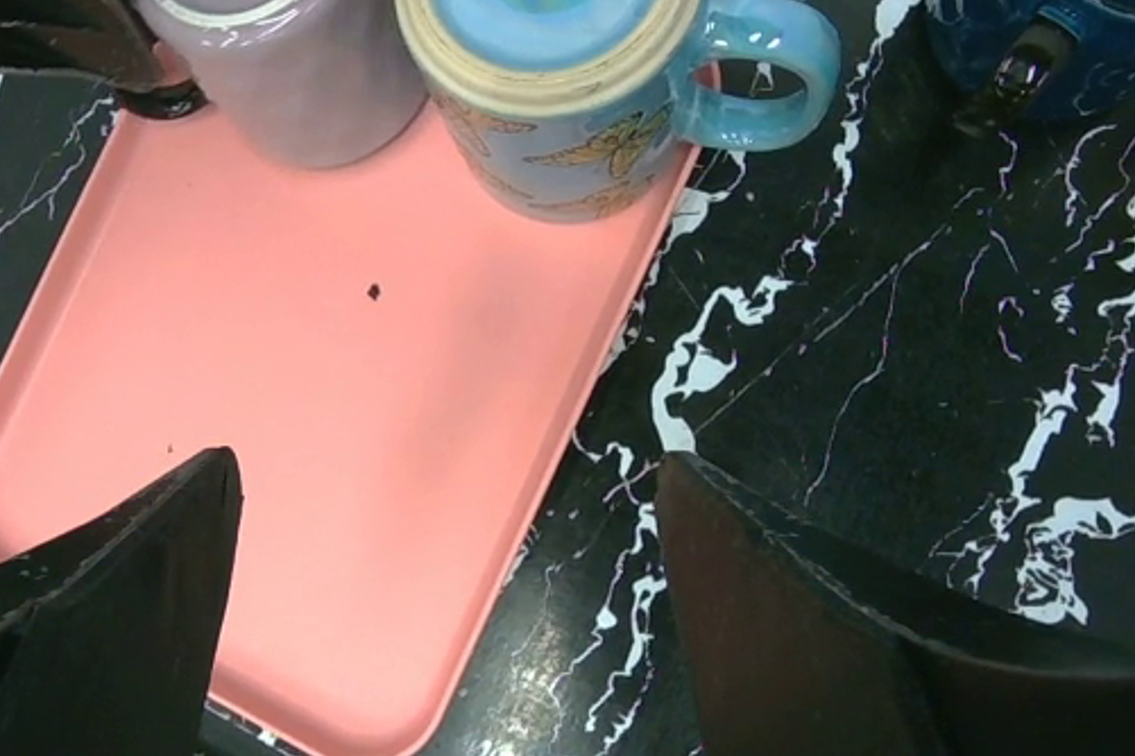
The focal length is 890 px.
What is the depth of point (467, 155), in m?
0.30
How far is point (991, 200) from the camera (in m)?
0.32
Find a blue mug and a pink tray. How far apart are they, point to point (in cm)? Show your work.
Blue mug: pixel (1047, 5), depth ≈ 25.0 cm
Pink tray: pixel (202, 315), depth ≈ 35.8 cm
Gap in the image plane ≈ 28.4 cm
Depth gap = 35.8 − 25.0 = 10.8 cm
Distance = √(gap in the image plane² + depth gap²) = √(28.4² + 10.8²) = 30.4 cm
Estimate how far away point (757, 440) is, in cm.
32.2
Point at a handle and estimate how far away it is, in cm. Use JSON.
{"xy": [746, 26], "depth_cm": 23.6}
